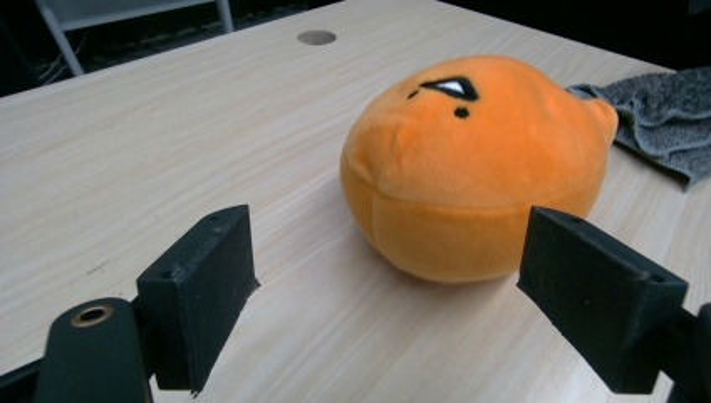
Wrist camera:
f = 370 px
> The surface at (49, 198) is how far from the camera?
About 25.1 cm
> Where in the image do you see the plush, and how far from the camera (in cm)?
(470, 158), 15.2 cm
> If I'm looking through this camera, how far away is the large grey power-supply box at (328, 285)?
No large grey power-supply box visible
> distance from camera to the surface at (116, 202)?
About 25.0 cm
